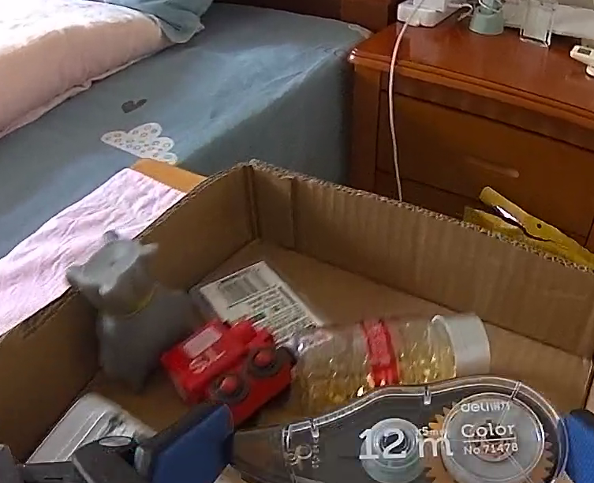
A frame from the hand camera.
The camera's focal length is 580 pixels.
How far off is the surface at [552, 103] from whoever took this picture?
(A) 36 cm
(B) 74 cm
=> B
I'm trying to tell which is farther from the camera, the surface at [166, 403] or the surface at [121, 72].
(A) the surface at [166, 403]
(B) the surface at [121, 72]
=> B
Let me know the depth of the surface at [508, 44].
(A) 90 cm
(B) 149 cm
=> A
Work out how far the surface at [385, 305] is from the camera's viewpoint.
(A) 35 cm
(B) 17 cm
=> A
